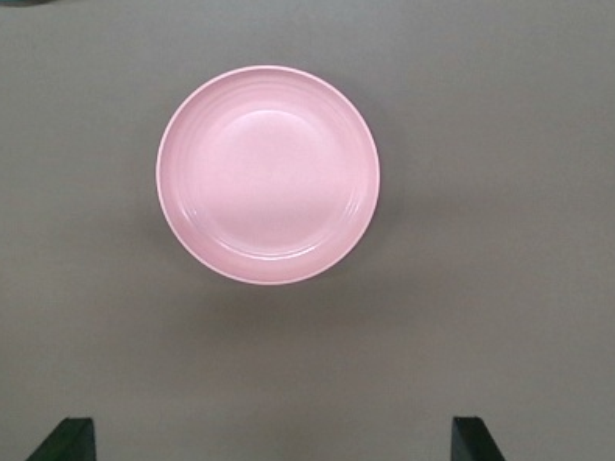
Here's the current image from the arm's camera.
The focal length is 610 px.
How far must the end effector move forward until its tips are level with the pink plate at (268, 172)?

15.6 inches

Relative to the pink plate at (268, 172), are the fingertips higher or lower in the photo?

lower

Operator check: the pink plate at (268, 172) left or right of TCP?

left

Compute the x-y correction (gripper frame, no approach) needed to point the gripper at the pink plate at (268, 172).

left by 1.2 inches and up by 2.2 inches

